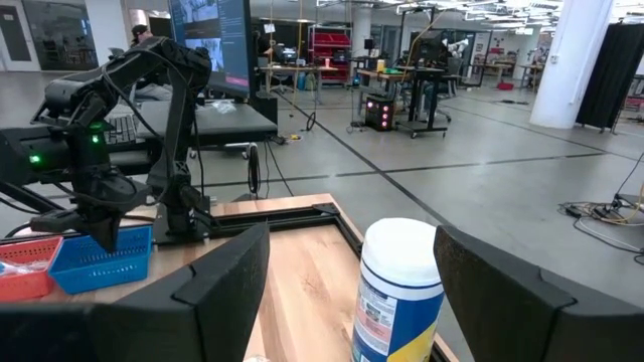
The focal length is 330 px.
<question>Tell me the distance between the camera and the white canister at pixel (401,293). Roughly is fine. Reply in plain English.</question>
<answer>Roughly 366 millimeters.</answer>
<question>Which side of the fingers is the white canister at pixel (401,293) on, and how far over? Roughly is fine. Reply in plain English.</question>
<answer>Estimate: 79 millimeters to the right.</answer>
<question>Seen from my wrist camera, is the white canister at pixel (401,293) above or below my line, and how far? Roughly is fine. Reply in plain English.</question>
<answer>190 millimeters down in the wrist view.</answer>
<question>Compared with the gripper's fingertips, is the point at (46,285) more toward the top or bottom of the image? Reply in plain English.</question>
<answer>The point at (46,285) is nearer the bottom of the image than the gripper's fingertips.</answer>
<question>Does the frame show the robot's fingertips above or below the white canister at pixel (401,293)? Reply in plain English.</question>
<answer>In the frame, the robot's fingertips are above the white canister at pixel (401,293).</answer>
